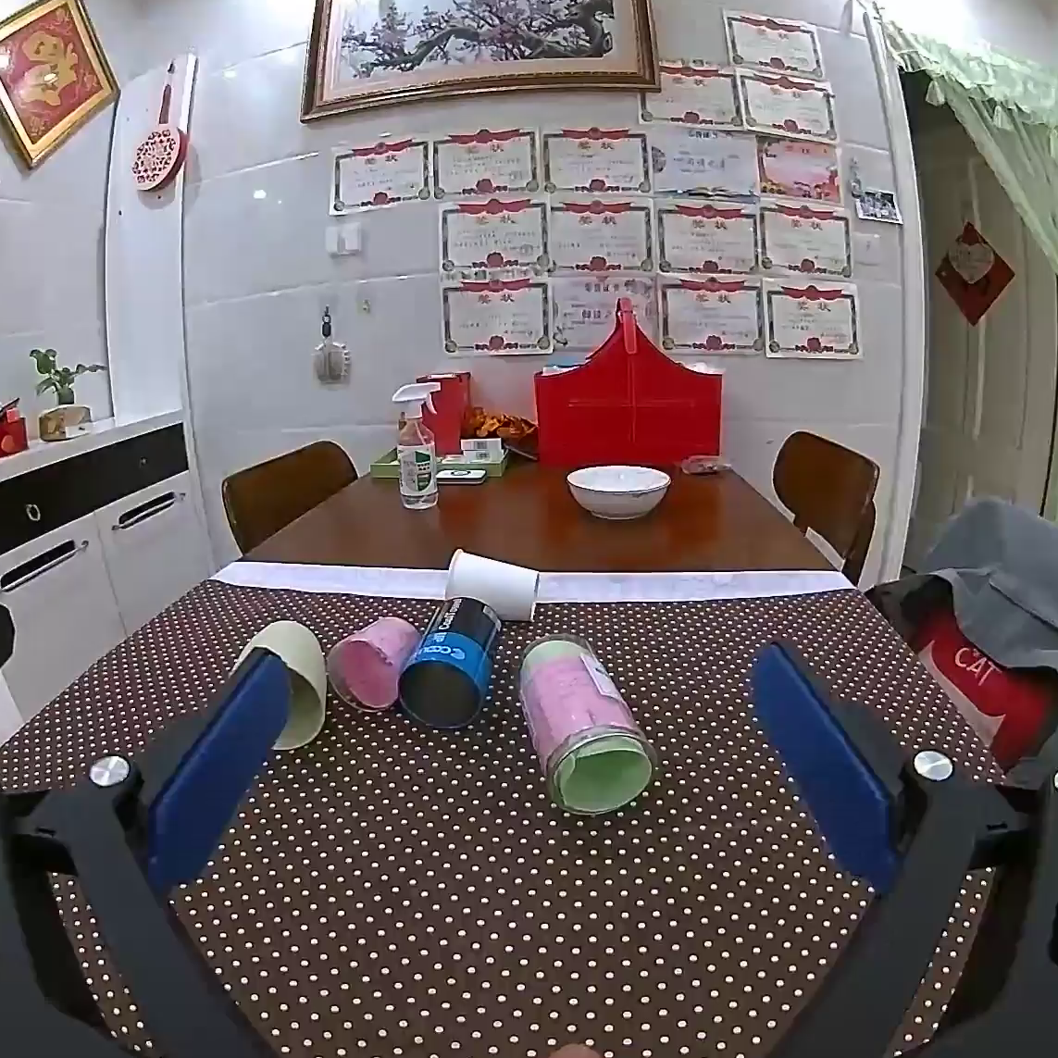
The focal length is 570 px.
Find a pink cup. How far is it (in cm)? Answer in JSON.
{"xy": [367, 665], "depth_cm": 43.9}
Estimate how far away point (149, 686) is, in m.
0.438
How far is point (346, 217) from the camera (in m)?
1.378
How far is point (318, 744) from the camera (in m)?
0.393
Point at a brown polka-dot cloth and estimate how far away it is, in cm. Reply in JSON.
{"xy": [397, 908], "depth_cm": 25.2}
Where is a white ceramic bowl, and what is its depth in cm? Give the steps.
Pixel: (618, 494)
Edges: (571, 492), (665, 492)
Apparent size = 665 - 571 = 94 px
Actual size ≈ 14.9 cm
Distance = focal length × actual size / apparent size = 570 × 14.9 / 94 = 90.4 cm
